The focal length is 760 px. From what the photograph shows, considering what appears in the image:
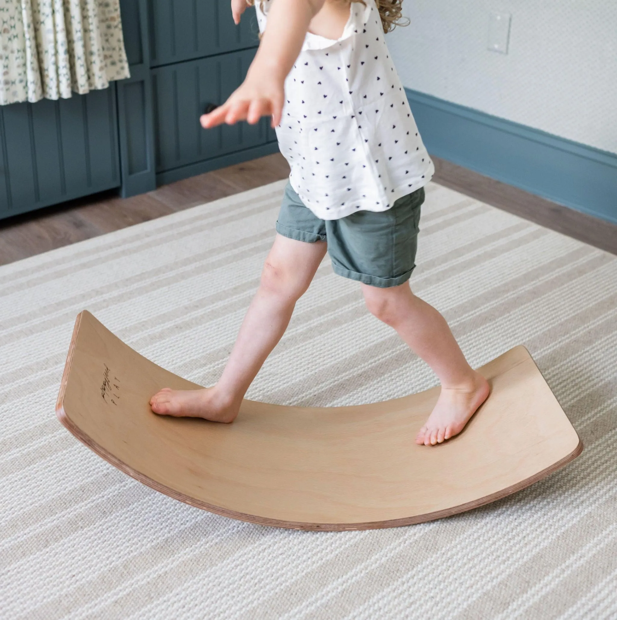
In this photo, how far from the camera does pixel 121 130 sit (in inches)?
83.5

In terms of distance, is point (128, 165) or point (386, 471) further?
point (128, 165)

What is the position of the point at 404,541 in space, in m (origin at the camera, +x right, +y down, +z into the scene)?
(0.13, 0.33, 1.07)

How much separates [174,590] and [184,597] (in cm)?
2

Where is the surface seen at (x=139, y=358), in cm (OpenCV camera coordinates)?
(-28, 8, 127)

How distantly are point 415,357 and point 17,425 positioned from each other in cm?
73

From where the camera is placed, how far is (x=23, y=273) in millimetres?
1762

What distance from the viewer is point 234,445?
1.17 m

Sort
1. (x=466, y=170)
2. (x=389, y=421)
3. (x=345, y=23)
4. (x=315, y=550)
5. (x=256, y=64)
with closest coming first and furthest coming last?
(x=256, y=64) < (x=345, y=23) < (x=315, y=550) < (x=389, y=421) < (x=466, y=170)

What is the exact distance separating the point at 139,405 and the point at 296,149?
46 cm

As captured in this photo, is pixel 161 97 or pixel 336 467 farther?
pixel 161 97

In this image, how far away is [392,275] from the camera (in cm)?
105

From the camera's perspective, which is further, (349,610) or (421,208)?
(421,208)

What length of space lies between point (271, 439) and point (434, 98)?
1678 millimetres

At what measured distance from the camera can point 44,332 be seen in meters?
1.53

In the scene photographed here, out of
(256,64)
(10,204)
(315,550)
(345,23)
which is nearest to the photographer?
(256,64)

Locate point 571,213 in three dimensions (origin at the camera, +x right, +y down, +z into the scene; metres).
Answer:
(0.75, -0.28, 2.18)

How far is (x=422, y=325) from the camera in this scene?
112 cm

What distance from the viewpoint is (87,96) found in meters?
2.01

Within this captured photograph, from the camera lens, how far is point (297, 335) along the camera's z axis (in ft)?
5.07

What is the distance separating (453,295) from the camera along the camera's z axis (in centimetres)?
170

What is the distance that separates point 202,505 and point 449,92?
6.10 feet

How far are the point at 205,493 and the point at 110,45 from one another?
1.36 meters
